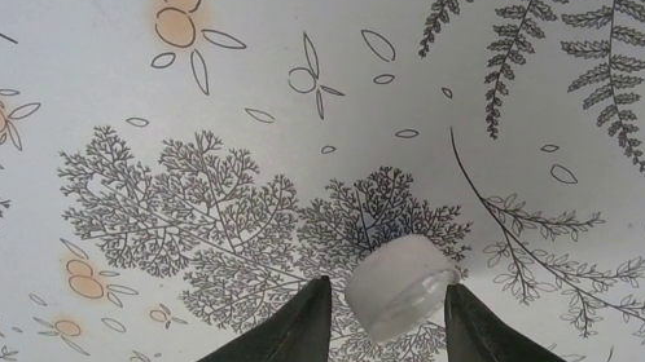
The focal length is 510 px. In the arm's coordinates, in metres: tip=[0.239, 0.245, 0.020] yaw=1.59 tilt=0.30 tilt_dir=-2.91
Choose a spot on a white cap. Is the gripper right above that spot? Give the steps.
White cap: at (400, 290)
Going straight down, the gripper lands at: (387, 292)
Error right in the picture ~ 0.004 m
Error up in the picture ~ 0.012 m
Picture right, in the arm's axes = (cos(yaw), sin(yaw)) = (cos(1.59), sin(1.59)) = (-0.019, 1.000)
Picture up, in the arm's axes = (-sin(yaw), cos(yaw)) = (-1.000, -0.019)
Move = error right * picture right + error up * picture up = 0.004 * (-0.019, 1.000) + 0.012 * (-1.000, -0.019) = (-0.012, 0.004) m
Target = tip + move = (0.239, 0.245) + (-0.012, 0.004) = (0.227, 0.249) m
Length of the move = sqrt((-0.012)**2 + 0.004**2) = 0.013 m
Lined up (within 0.02 m)? 0.013 < 0.02, so yes
